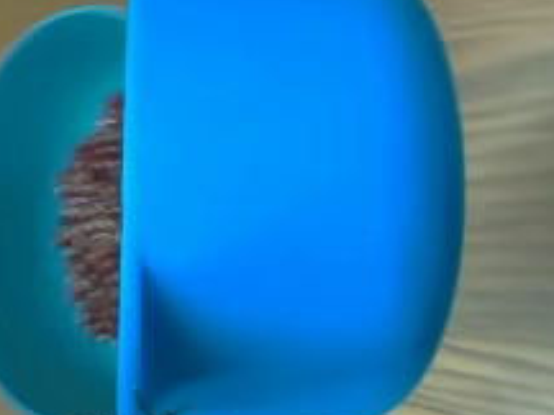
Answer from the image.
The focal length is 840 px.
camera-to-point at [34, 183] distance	39.7 cm
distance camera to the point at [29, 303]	38.5 cm
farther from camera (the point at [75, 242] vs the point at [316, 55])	the point at [75, 242]
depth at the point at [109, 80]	38.0 cm
